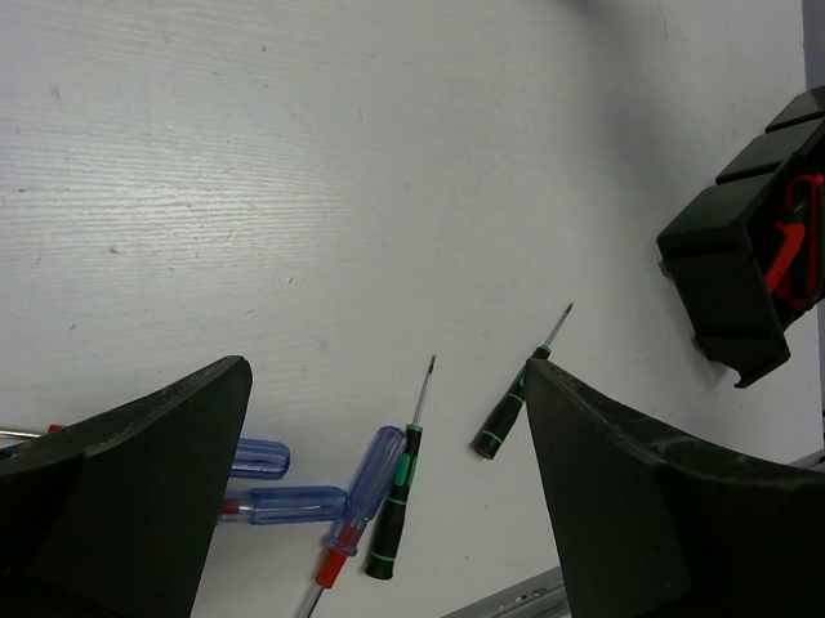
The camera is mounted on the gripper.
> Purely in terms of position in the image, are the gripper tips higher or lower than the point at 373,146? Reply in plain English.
The gripper tips are lower in the image.
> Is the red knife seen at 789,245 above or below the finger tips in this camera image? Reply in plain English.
The red knife seen at 789,245 appears above the finger tips in the camera image.
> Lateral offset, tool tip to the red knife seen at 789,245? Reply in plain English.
Roughly 332 mm right.
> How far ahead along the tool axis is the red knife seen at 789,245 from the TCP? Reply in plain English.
The red knife seen at 789,245 is 235 mm ahead.
